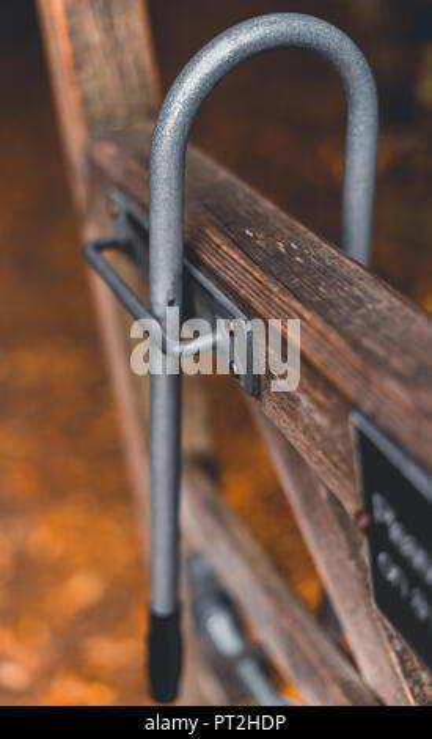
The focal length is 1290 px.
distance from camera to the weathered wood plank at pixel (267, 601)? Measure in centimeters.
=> 100.1 centimeters.
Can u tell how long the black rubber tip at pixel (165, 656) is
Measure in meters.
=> It's 0.058 meters long.
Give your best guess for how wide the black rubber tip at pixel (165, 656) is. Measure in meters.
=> Approximately 0.022 meters.
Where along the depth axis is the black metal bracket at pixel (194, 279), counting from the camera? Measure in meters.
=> Maybe 0.747 meters.
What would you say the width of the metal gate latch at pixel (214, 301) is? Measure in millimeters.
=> It measures about 153 millimeters.
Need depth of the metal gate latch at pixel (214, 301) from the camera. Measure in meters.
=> Roughly 0.732 meters from the viewpoint.
